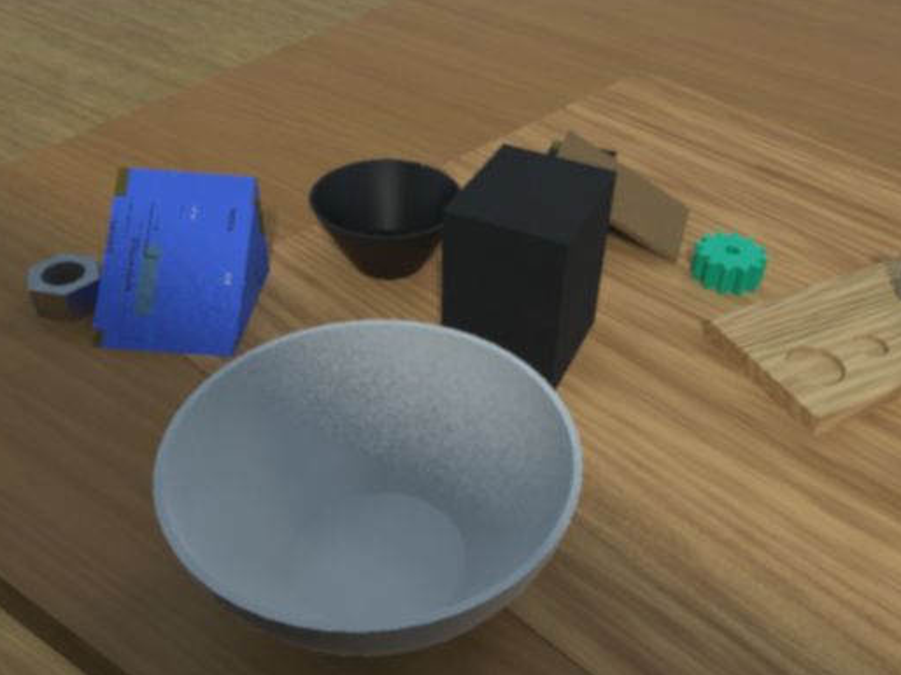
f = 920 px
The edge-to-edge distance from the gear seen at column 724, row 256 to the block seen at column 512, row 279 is 71 millimetres.
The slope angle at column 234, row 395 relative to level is 74 deg.
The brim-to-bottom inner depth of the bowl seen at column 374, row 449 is 60 millimetres.
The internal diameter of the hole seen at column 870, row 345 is 18 millimetres.
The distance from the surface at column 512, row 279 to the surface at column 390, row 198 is 152 millimetres.
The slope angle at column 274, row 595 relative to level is 48 deg.
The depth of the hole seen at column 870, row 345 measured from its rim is 4 millimetres.
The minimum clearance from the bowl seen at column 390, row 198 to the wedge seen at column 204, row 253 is 24 millimetres.
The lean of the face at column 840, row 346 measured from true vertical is 89 deg.
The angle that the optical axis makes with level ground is 39 deg.
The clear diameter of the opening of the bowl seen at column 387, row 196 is 76 millimetres.
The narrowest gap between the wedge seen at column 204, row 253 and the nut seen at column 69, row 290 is 4 millimetres.
